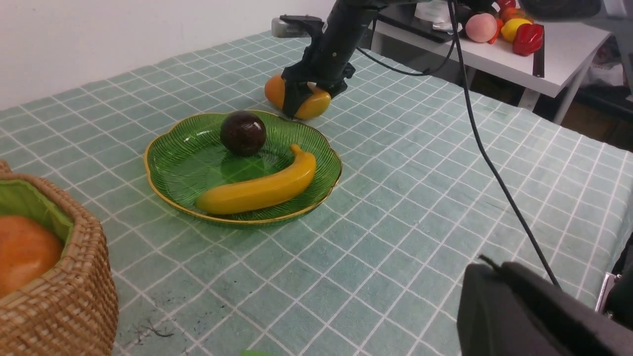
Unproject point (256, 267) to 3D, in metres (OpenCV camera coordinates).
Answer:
(-0.072, 0.096, 0.506)

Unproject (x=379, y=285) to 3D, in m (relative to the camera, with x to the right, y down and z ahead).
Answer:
(0.067, 0.117, 0.513)

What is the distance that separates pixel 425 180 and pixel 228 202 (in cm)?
31.8

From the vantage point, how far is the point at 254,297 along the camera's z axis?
1.549ft

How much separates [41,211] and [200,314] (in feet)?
0.561

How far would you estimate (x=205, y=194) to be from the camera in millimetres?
535

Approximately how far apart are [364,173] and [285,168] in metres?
0.124

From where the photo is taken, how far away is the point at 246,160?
0.658 m

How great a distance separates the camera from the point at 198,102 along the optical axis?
80.2 cm

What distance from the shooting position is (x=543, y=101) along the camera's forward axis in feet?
4.112

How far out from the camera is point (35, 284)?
30.1 centimetres

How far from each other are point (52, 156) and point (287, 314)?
41.0cm

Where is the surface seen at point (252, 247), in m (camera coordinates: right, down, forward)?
(-0.080, 0.077, 0.528)

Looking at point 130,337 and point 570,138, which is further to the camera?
point 570,138

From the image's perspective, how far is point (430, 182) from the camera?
690 millimetres

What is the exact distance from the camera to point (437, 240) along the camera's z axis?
1.930ft

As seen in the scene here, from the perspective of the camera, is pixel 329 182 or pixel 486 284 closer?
pixel 486 284

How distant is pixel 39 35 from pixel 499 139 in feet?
2.567

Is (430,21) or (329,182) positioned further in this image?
(430,21)

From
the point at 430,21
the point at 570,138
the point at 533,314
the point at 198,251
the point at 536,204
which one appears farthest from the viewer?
the point at 430,21

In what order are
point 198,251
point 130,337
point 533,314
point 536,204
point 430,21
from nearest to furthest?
point 533,314 < point 130,337 < point 198,251 < point 536,204 < point 430,21

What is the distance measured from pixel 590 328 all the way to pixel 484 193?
0.628 m

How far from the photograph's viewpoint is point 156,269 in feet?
1.589
